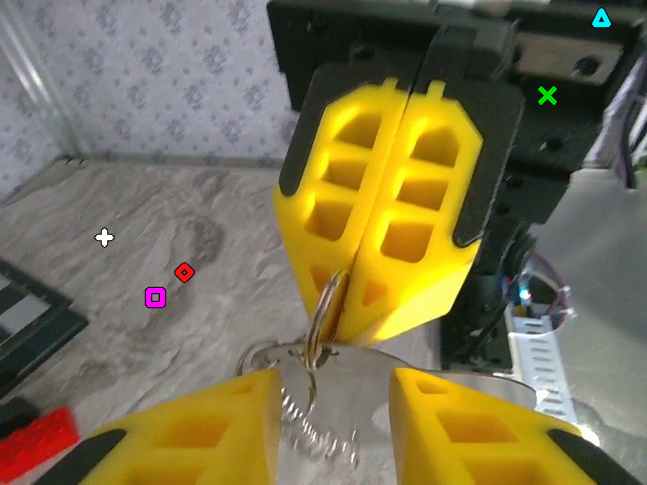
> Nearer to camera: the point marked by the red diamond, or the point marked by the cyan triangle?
Checking the point marked by the red diamond against the point marked by the cyan triangle, the one with less depth is the point marked by the cyan triangle.
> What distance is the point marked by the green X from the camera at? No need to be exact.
From the lens, the point marked by the green X is about 12 cm away.
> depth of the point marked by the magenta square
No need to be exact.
The z-distance from the camera to the point marked by the magenta square is 49 cm.
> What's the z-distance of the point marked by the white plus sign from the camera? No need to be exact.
The point marked by the white plus sign appears at a camera distance of 58 cm.
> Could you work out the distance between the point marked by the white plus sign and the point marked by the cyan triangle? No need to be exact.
Between the point marked by the white plus sign and the point marked by the cyan triangle, the distance is 63 cm.
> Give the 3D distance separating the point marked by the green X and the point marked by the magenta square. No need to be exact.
The estimated distance from the point marked by the magenta square to the point marked by the green X is 48 cm.
